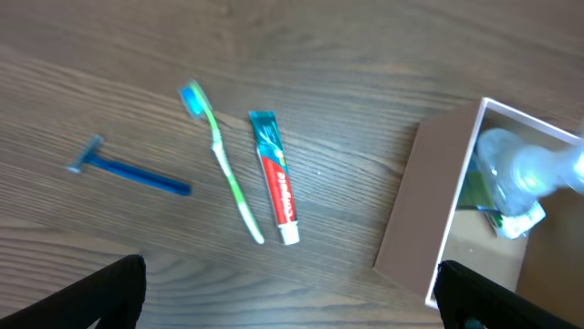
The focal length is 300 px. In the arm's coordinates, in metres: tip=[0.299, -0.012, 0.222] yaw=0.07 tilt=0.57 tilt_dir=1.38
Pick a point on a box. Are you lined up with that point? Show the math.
Box: pixel (534, 264)
Where the gripper would land: (257, 215)
Offset right in the image ≈ 0.325 m
Offset up in the image ≈ -0.059 m
Image right, in the arm's axes = (cos(yaw), sin(yaw)) = (cos(0.07), sin(0.07)) = (0.998, 0.070)
Image up, in the arm's axes = (-sin(yaw), cos(yaw)) = (-0.070, 0.998)
Move = offset right · image right + offset up · image up = 0.325 · (0.998, 0.070) + (-0.059) · (-0.070, 0.998) = (0.328, -0.036) m
Goal = tip + move = (0.299, -0.012) + (0.328, -0.036) = (0.627, -0.048) m
Distance to move = √(0.328² + (-0.036)²) = 0.330 m
Lined up (within 0.02 m)? 0.330 ≥ 0.02, so no
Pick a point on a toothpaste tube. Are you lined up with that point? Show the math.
Toothpaste tube: pixel (270, 152)
Where the gripper would land: (257, 215)
Offset right in the image ≈ 0.012 m
Offset up in the image ≈ 0.066 m
Image right, in the arm's axes = (cos(yaw), sin(yaw)) = (cos(0.07), sin(0.07)) = (0.998, 0.070)
Image up, in the arm's axes = (-sin(yaw), cos(yaw)) = (-0.070, 0.998)
Move = offset right · image right + offset up · image up = 0.012 · (0.998, 0.070) + 0.066 · (-0.070, 0.998) = (0.007, 0.067) m
Goal = tip + move = (0.299, -0.012) + (0.007, 0.067) = (0.306, 0.055) m
Distance to move = √(0.007² + 0.067²) = 0.067 m
Lined up (within 0.02 m)? 0.067 ≥ 0.02, so no
